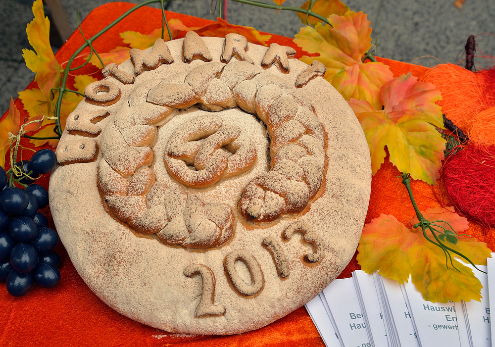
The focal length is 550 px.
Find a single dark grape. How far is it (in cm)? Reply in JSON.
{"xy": [24, 257], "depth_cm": 62.3}
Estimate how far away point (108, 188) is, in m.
0.62
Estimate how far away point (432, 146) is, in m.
0.73
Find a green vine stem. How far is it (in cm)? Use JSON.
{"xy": [435, 231], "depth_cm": 71.9}
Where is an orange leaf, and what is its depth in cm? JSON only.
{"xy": [422, 257], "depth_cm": 67.9}
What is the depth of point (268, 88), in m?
0.67
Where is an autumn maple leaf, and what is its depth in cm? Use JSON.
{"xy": [404, 127], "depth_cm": 75.0}
